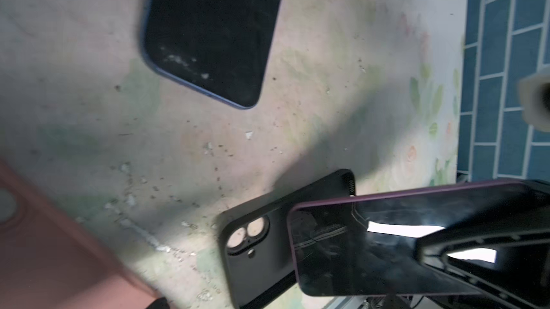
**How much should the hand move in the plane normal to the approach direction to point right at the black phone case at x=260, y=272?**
Move 1.0 centimetres to the left and 5.3 centimetres down.

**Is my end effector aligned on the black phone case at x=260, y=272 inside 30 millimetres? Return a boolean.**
False

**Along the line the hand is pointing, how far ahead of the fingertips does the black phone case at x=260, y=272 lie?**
Still 6.4 centimetres.

